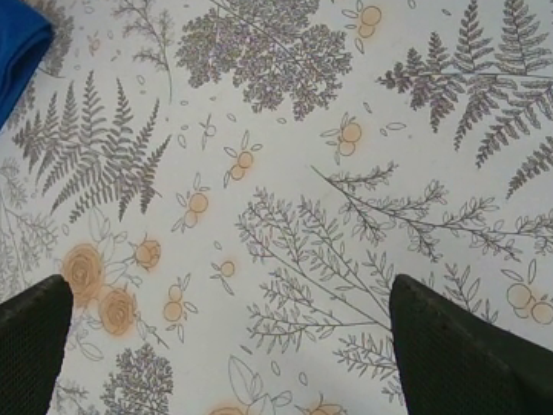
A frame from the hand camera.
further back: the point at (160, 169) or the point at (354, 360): point at (160, 169)
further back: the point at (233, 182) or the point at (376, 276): point at (233, 182)
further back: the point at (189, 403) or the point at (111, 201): point at (111, 201)
